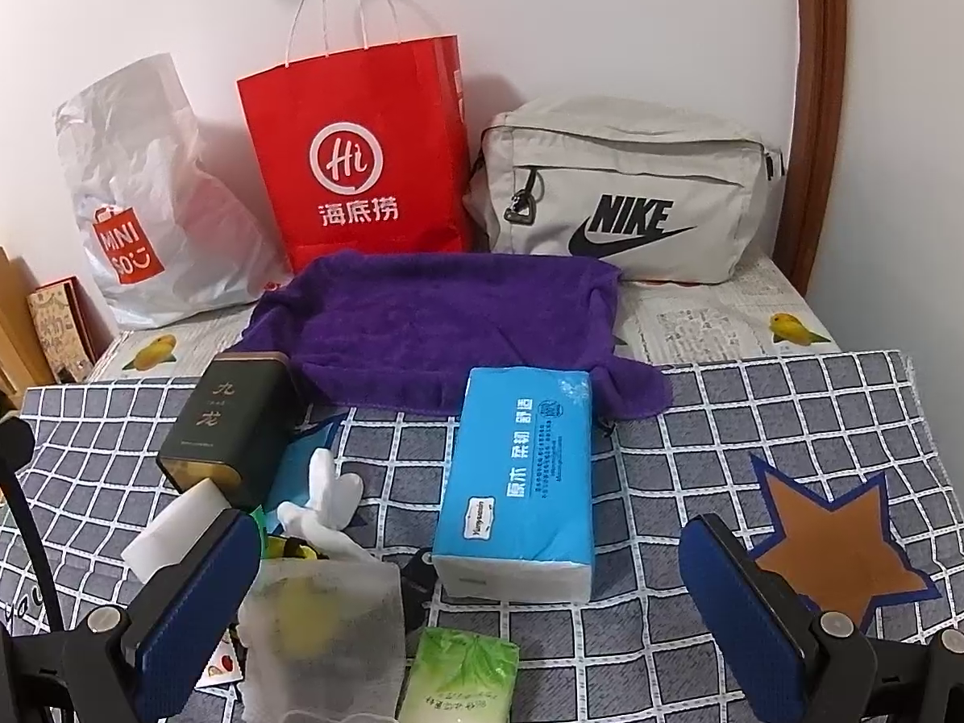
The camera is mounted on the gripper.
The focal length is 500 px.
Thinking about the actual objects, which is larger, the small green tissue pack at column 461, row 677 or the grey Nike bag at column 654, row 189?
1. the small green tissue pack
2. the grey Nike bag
2

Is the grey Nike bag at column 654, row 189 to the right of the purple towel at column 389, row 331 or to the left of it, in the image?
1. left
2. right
2

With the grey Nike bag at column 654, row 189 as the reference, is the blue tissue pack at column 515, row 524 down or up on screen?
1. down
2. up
1

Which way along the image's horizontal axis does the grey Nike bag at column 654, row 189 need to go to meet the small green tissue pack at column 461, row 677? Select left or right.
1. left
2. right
1

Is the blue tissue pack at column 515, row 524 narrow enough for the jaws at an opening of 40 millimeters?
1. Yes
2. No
2

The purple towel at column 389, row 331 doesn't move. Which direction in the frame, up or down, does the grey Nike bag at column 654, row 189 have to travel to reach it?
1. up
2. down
2

